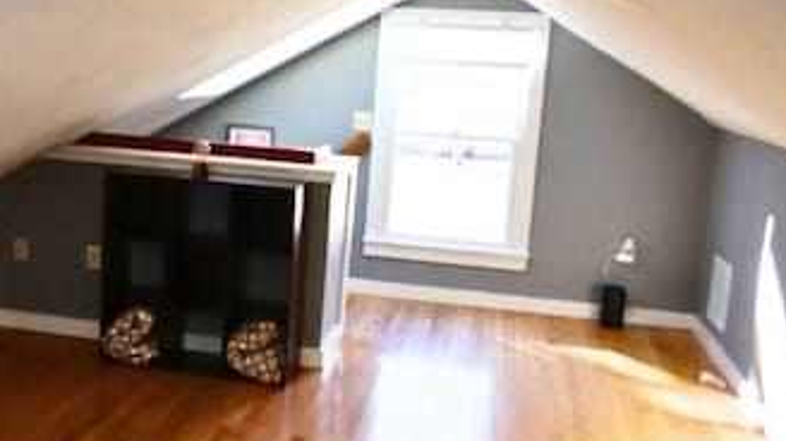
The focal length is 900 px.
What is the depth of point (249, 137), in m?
6.02
